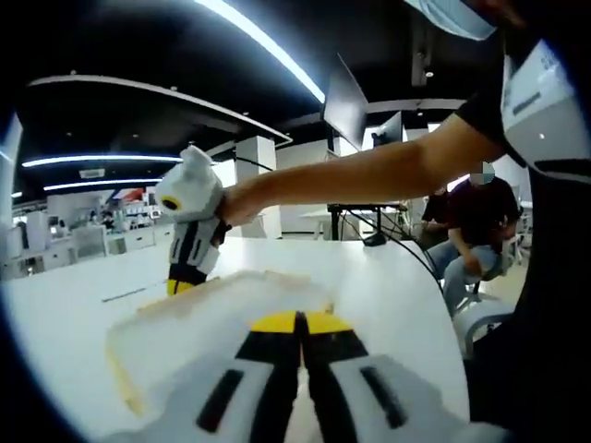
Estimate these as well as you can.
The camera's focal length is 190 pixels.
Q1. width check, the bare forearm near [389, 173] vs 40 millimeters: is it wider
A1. Yes

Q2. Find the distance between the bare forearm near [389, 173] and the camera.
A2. About 22.8 centimeters

